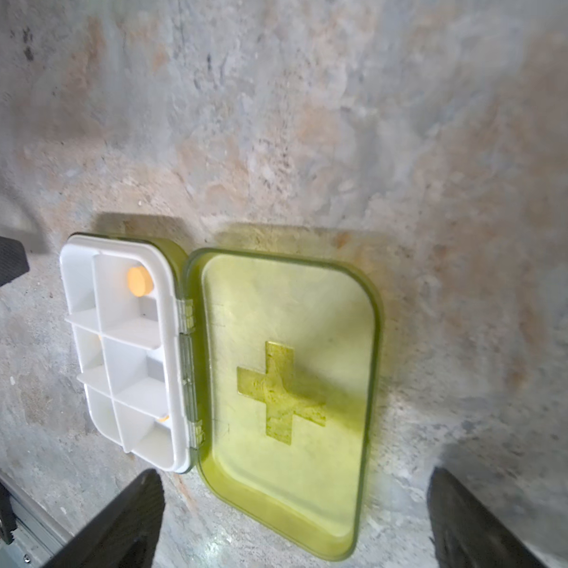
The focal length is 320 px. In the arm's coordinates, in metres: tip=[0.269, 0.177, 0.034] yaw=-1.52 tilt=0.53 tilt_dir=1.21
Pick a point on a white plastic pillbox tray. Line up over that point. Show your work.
White plastic pillbox tray: pixel (125, 328)
Spot straight below the gripper: (322, 436)
Offset right in the image ≈ -0.088 m
Offset up in the image ≈ 0.027 m
Image right, in the arm's axes = (cos(yaw), sin(yaw)) = (cos(-1.52), sin(-1.52)) = (0.051, -0.999)
Image up, in the arm's axes = (-sin(yaw), cos(yaw)) = (0.999, 0.051)
Move = offset right · image right + offset up · image up = -0.088 · (0.051, -0.999) + 0.027 · (0.999, 0.051) = (0.022, 0.089) m
Goal = tip + move = (0.269, 0.177) + (0.022, 0.089) = (0.291, 0.266) m
Length of the move = √(0.022² + 0.089²) = 0.092 m
Lined up to begin with (within 0.02 m)? 0.092 ≥ 0.02, so no
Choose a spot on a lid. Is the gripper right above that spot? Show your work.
Lid: pixel (282, 334)
Spot straight below the gripper: (322, 436)
Offset right in the image ≈ -0.015 m
Offset up in the image ≈ 0.034 m
Image right, in the arm's axes = (cos(yaw), sin(yaw)) = (cos(-1.52), sin(-1.52)) = (0.051, -0.999)
Image up, in the arm's axes = (-sin(yaw), cos(yaw)) = (0.999, 0.051)
Move = offset right · image right + offset up · image up = -0.015 · (0.051, -0.999) + 0.034 · (0.999, 0.051) = (0.033, 0.017) m
Goal = tip + move = (0.269, 0.177) + (0.033, 0.017) = (0.302, 0.194) m
Length of the move = √(0.033² + 0.017²) = 0.037 m
Lined up (within 0.02 m)? 0.037 ≥ 0.02, so no
